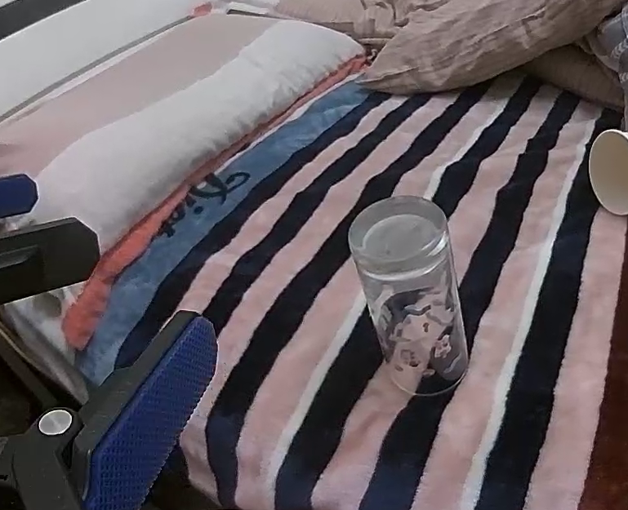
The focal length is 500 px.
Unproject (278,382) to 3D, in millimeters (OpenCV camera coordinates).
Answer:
(-29, 98, 378)

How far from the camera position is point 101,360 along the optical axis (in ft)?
1.47

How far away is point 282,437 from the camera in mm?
350

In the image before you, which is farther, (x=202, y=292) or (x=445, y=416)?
(x=202, y=292)

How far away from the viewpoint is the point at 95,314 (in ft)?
1.54

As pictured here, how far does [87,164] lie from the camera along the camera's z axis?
0.50m

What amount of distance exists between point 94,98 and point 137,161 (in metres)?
0.25

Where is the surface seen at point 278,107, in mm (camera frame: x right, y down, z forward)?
(-53, -205, 686)

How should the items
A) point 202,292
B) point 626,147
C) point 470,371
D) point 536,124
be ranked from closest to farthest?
point 470,371 < point 626,147 < point 202,292 < point 536,124

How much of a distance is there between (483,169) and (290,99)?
1.043ft

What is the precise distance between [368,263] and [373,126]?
0.41m

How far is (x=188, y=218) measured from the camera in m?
0.56

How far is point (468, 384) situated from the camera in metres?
0.34

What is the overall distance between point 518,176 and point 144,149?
411mm

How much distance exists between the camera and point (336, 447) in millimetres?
333

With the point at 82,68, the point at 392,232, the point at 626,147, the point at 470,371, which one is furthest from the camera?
the point at 82,68

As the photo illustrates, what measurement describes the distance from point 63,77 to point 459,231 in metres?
0.76

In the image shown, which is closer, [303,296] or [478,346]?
[478,346]

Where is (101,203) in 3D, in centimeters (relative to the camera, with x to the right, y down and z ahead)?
(-21.8, -4.4, 47.8)

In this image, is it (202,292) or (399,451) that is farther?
(202,292)

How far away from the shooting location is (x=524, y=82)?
2.283 feet

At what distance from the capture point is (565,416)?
11.41 inches

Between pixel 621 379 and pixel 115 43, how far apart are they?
0.97m
